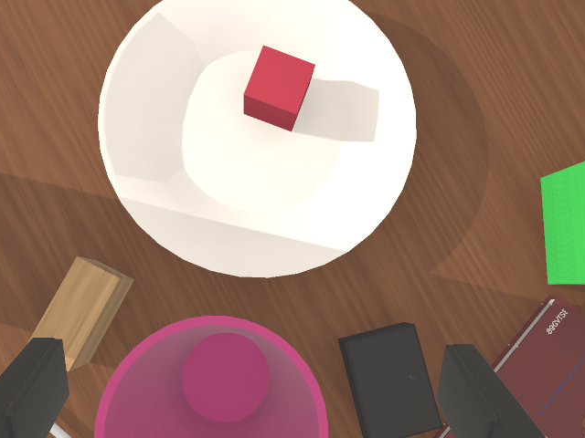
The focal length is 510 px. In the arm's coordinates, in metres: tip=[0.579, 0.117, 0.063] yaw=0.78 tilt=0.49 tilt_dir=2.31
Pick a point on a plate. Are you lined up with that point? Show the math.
Plate: pixel (245, 164)
Spot straight below the gripper: (251, 336)
Gap right in the image ≈ -0.005 m
Gap up in the image ≈ 0.088 m
Image right, in the arm's axes = (cos(yaw), sin(yaw)) = (cos(0.78), sin(0.78)) = (0.711, 0.703)
Image up, in the arm's axes = (-sin(yaw), cos(yaw)) = (-0.703, 0.711)
Move = gap right * image right + gap up * image up = -0.005 * (0.711, 0.703) + 0.088 * (-0.703, 0.711) = (-0.065, 0.059) m
Target = tip + move = (0.579, 0.117) + (-0.065, 0.059) = (0.514, 0.176) m
Length of the move = sqrt((-0.065)^2 + 0.059^2) = 0.088 m
Lined up (within 0.02 m)? 0.088 >= 0.02, so no
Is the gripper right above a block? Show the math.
Block: pixel (389, 382)
Spot straight below the gripper: (251, 336)
Gap right in the image ≈ 0.069 m
Gap up in the image ≈ -0.026 m
Image right, in the arm's axes = (cos(yaw), sin(yaw)) = (cos(0.78), sin(0.78)) = (0.711, 0.703)
Image up, in the arm's axes = (-sin(yaw), cos(yaw)) = (-0.703, 0.711)
Move = gap right * image right + gap up * image up = 0.069 * (0.711, 0.703) + (-0.026) * (-0.703, 0.711) = (0.067, 0.030) m
Target = tip + move = (0.579, 0.117) + (0.067, 0.030) = (0.646, 0.147) m
Length of the move = sqrt(0.067^2 + 0.030^2) = 0.073 m
Lined up (within 0.02 m)? 0.073 >= 0.02, so no
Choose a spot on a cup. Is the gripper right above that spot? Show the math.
Cup: pixel (212, 386)
Spot straight below the gripper: (251, 336)
Gap right in the image ≈ -0.020 m
Gap up in the image ≈ -0.031 m
Image right, in the arm's axes = (cos(yaw), sin(yaw)) = (cos(0.78), sin(0.78)) = (0.711, 0.703)
Image up, in the arm's axes = (-sin(yaw), cos(yaw)) = (-0.703, 0.711)
Move = gap right * image right + gap up * image up = -0.020 * (0.711, 0.703) + (-0.031) * (-0.703, 0.711) = (0.008, -0.036) m
Target = tip + move = (0.579, 0.117) + (0.008, -0.036) = (0.587, 0.081) m
Length of the move = sqrt(0.008^2 + (-0.036)^2) = 0.037 m
Lined up (within 0.02 m)? 0.037 >= 0.02, so no
